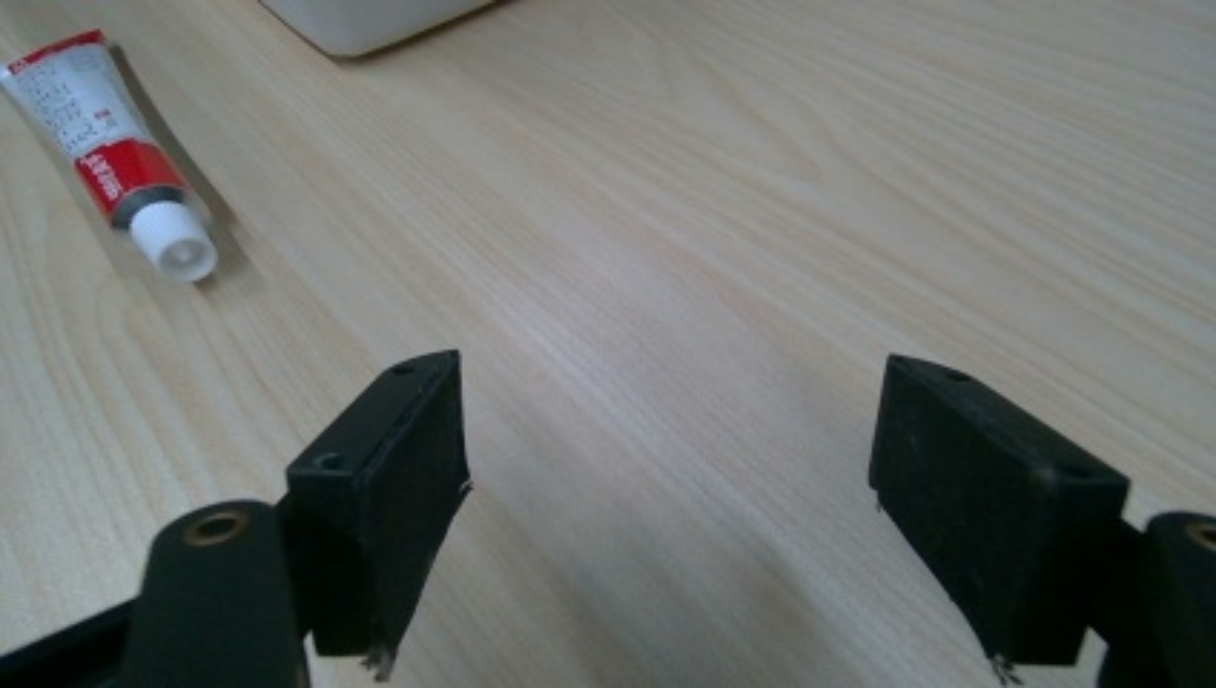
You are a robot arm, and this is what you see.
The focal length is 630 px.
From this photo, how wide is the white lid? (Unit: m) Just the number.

0.013

